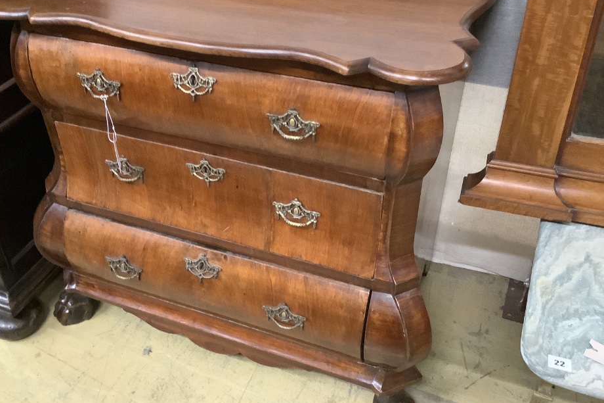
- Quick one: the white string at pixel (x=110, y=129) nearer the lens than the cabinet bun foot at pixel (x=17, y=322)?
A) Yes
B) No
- A)
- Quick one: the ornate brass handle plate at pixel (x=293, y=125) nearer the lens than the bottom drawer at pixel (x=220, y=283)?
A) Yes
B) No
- A)
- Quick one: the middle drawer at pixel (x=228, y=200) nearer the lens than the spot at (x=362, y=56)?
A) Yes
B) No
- B)
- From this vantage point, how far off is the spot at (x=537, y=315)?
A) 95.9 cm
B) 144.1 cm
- B)
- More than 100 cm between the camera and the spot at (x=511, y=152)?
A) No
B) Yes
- B)
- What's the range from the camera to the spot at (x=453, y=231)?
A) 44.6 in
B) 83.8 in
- B)
